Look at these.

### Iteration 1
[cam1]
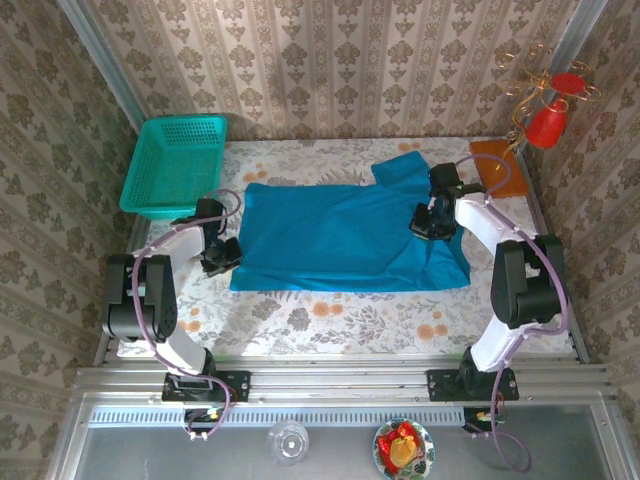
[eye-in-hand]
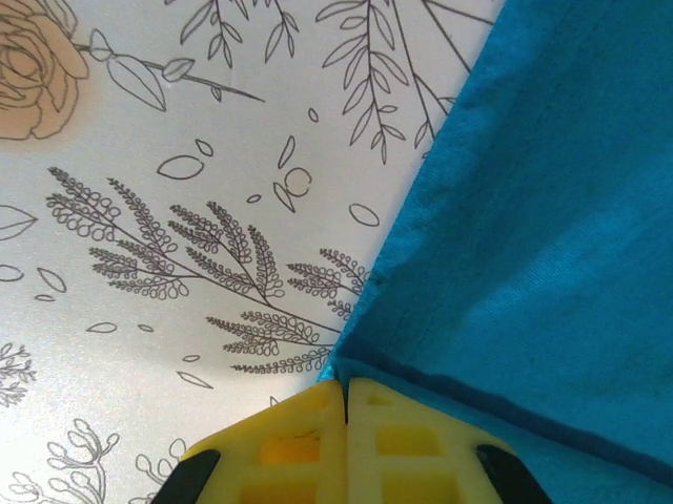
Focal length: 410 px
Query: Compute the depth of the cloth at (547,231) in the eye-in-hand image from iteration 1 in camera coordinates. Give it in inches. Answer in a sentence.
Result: The range from the camera to the cloth at (547,231) in the eye-in-hand image from iteration 1 is 3.8 inches.
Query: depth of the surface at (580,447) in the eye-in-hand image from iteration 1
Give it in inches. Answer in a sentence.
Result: The surface at (580,447) in the eye-in-hand image from iteration 1 is at a depth of 5.0 inches.

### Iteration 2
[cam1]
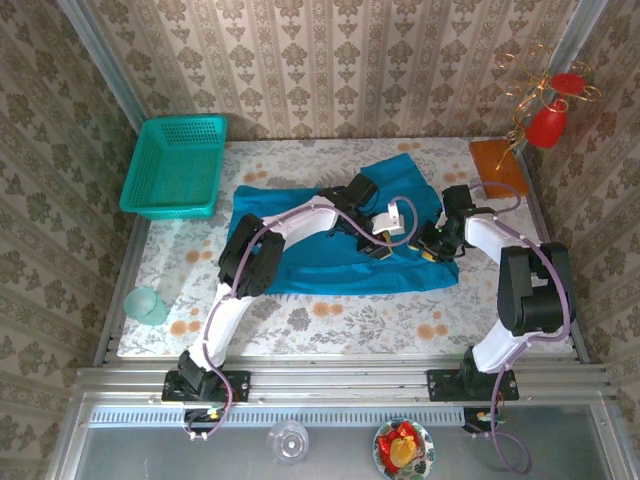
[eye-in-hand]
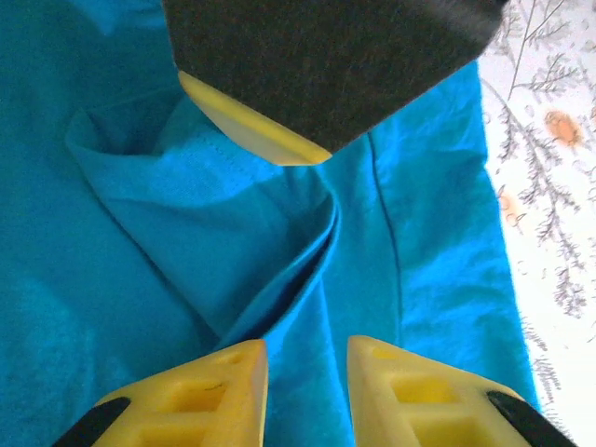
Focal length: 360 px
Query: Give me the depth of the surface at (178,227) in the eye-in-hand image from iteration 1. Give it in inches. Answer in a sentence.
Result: The z-distance from the camera to the surface at (178,227) in the eye-in-hand image from iteration 1 is 3.4 inches.

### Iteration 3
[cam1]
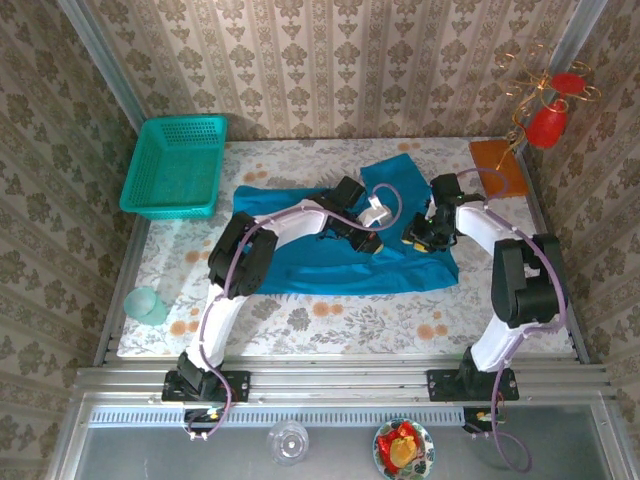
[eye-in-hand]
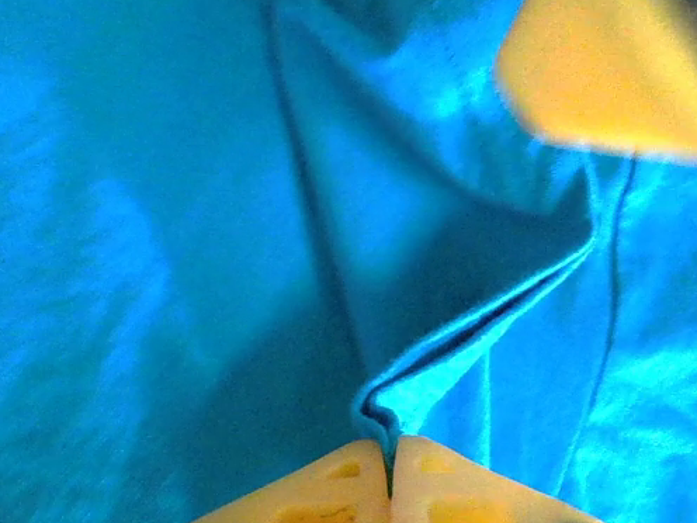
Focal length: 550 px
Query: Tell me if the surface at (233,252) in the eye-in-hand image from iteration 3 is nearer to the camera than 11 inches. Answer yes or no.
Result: Yes.
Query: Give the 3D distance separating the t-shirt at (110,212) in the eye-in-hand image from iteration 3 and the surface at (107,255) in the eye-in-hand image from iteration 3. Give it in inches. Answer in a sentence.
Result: The straight-line distance between the t-shirt at (110,212) in the eye-in-hand image from iteration 3 and the surface at (107,255) in the eye-in-hand image from iteration 3 is 0.3 inches.
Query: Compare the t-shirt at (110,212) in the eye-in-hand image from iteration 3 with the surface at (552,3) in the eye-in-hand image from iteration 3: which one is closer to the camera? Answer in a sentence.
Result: Between the t-shirt at (110,212) in the eye-in-hand image from iteration 3 and the surface at (552,3) in the eye-in-hand image from iteration 3, the lens is nearest to the surface at (552,3) in the eye-in-hand image from iteration 3.
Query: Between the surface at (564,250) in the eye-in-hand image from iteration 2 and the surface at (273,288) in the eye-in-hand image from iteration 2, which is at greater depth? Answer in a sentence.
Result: For the surface at (564,250) in the eye-in-hand image from iteration 2 versus the surface at (273,288) in the eye-in-hand image from iteration 2, the deeper object is the surface at (564,250) in the eye-in-hand image from iteration 2.
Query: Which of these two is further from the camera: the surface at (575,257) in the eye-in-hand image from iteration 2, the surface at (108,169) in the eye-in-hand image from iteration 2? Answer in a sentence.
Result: Of the surface at (575,257) in the eye-in-hand image from iteration 2 and the surface at (108,169) in the eye-in-hand image from iteration 2, the one with the larger depth is the surface at (575,257) in the eye-in-hand image from iteration 2.
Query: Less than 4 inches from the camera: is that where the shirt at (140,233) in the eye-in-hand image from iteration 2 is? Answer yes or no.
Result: No.
